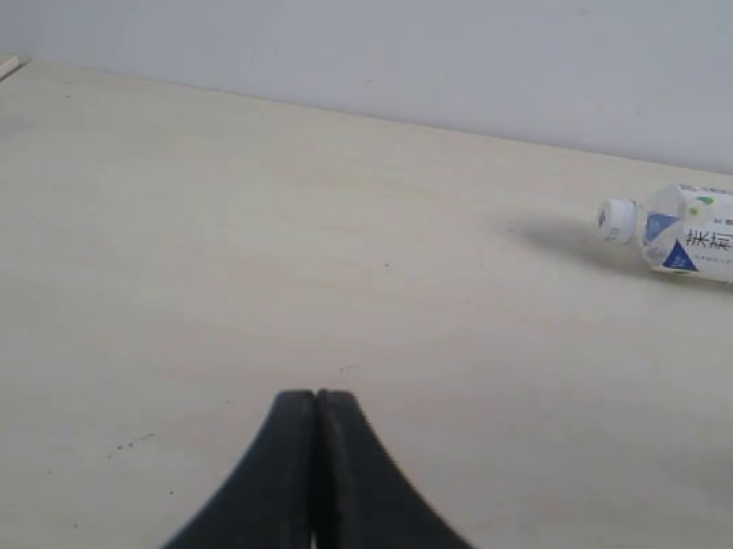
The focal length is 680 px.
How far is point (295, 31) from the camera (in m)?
0.637
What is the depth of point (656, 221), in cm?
47.5
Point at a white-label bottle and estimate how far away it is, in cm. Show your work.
Position in the image: (699, 234)
Opposite edges: (675, 274), (686, 184)
Span in the image = √((686 - 675)² + (274 - 184)²) = 91 px
Real span ≈ 6.1 cm
Depth = focal length × real span / span in the image = 680 × 6.1 / 91 = 45.6 cm
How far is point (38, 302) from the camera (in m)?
0.403
